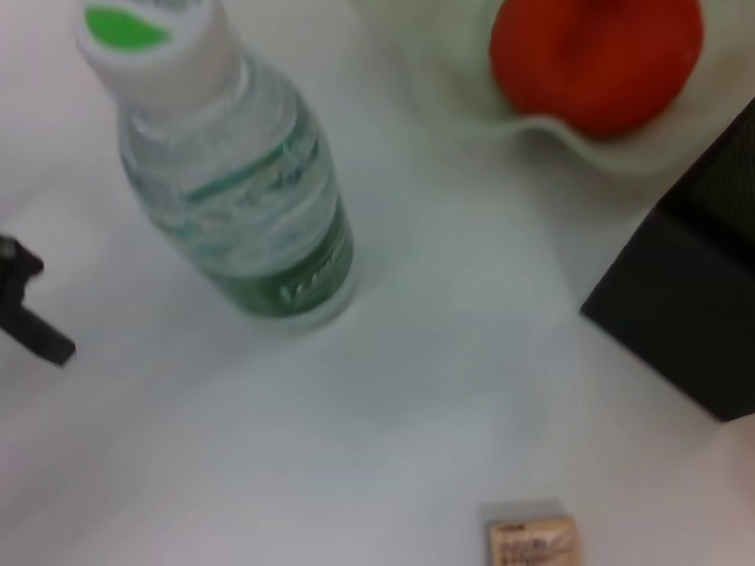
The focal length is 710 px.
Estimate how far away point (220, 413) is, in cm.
30.0
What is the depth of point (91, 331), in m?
0.315
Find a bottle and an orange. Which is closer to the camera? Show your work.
Bottle: at (235, 201), depth ≈ 19.6 cm
Orange: at (597, 59), depth ≈ 29.2 cm
Depths: 19.6 < 29.2
Closer to the camera: bottle
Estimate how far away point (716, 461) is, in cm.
28.2
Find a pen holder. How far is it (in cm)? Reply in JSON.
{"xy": [697, 296], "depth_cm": 22.1}
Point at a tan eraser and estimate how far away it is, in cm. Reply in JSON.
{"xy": [533, 540], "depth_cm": 26.7}
